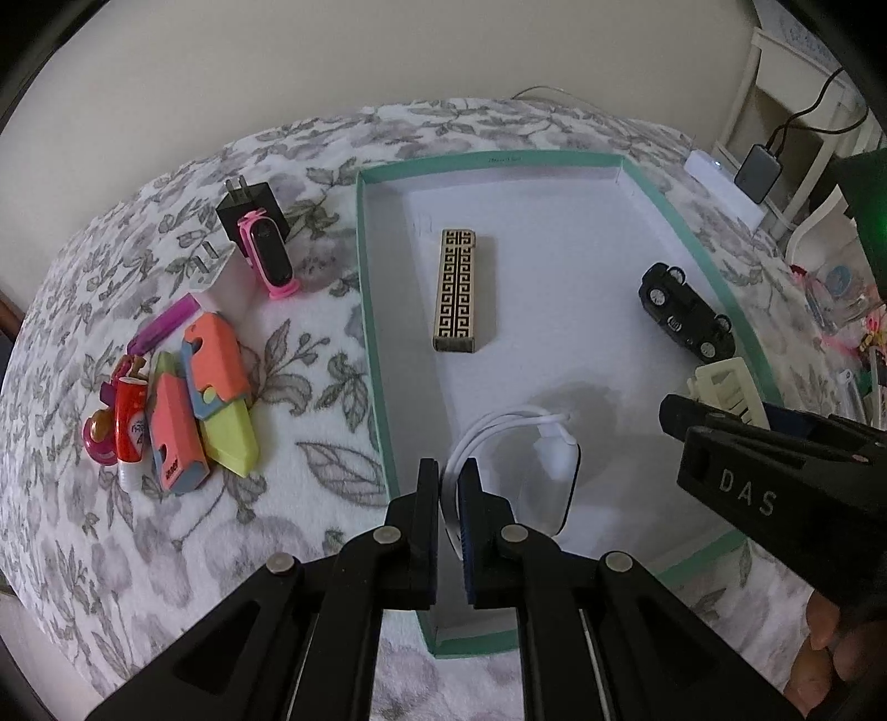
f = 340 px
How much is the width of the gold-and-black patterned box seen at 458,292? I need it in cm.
2 centimeters

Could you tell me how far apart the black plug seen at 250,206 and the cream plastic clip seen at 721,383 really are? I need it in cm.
31 centimeters

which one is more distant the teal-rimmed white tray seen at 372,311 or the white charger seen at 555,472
the teal-rimmed white tray

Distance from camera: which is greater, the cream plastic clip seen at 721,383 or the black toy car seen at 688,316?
the black toy car

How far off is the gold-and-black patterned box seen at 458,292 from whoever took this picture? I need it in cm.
18 centimeters

